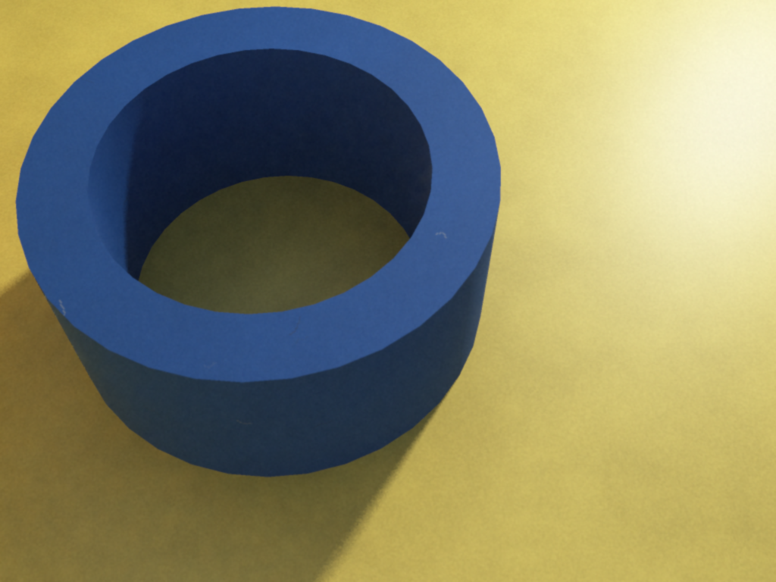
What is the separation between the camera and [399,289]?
191 mm

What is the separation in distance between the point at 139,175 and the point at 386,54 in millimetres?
69

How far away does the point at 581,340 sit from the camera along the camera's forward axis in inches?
9.47

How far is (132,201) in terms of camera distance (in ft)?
0.777

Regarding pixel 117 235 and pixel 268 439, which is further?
pixel 117 235

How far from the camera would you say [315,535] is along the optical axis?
212mm

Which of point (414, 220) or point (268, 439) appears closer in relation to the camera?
point (268, 439)

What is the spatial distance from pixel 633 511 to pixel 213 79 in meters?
0.145

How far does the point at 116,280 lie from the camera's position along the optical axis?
0.192m

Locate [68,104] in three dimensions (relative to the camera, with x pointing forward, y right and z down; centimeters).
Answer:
(21.9, -7.4, -4.3)

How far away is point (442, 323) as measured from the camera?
196 millimetres

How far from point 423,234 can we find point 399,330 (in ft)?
0.079

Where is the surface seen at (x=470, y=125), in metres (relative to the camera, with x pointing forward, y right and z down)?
(0.216, 0.019, -0.038)

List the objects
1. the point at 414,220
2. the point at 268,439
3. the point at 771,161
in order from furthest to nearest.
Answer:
the point at 771,161
the point at 414,220
the point at 268,439

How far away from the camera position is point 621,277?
0.824 ft

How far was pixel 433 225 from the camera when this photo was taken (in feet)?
0.657

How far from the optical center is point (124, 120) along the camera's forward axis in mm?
221

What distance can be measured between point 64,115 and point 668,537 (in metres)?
0.168

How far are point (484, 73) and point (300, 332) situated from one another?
0.139 m

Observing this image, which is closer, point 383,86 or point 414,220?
point 383,86

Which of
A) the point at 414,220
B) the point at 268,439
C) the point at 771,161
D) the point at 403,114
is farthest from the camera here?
the point at 771,161

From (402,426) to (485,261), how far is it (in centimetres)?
4.5

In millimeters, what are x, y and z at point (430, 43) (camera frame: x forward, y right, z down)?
(300, 13, -79)
